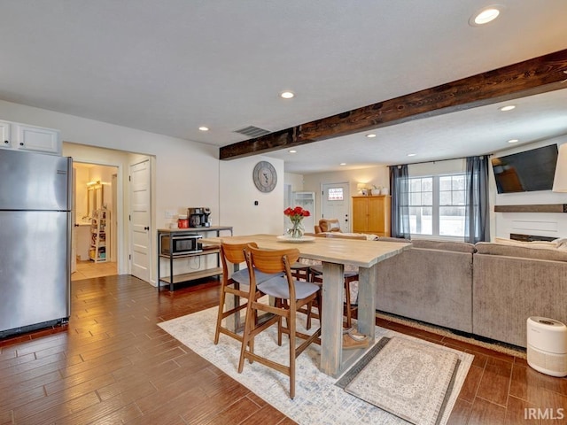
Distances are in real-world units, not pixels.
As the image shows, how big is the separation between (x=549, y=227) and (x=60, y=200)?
708 centimetres

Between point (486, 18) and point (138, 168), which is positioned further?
point (138, 168)

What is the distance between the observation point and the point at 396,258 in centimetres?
289

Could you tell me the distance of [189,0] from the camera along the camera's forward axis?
1.58 m

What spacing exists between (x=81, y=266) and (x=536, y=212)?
9071 mm

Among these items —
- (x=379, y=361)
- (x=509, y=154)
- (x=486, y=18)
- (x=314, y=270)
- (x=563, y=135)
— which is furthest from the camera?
(x=509, y=154)

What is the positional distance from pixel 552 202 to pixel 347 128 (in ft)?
12.9

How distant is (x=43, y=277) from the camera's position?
2.79 m

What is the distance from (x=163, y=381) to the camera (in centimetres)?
194

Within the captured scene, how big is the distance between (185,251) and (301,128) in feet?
8.71

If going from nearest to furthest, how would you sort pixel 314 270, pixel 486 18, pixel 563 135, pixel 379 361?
pixel 486 18 → pixel 379 361 → pixel 314 270 → pixel 563 135

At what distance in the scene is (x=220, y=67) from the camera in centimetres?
233

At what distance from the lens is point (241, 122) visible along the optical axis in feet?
12.4

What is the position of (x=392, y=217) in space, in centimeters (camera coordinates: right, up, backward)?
(298, -13, -729)

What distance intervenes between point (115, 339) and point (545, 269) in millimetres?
3818

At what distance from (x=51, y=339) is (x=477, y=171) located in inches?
307

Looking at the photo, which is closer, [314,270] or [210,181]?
[314,270]

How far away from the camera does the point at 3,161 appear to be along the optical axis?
2.56 meters

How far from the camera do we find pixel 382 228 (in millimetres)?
7141

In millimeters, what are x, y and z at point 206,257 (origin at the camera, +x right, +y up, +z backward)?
(-1436, -839, -5012)

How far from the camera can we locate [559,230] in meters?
4.32

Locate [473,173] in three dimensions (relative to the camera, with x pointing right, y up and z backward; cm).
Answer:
(433, 88, -609)

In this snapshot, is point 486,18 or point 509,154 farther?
point 509,154
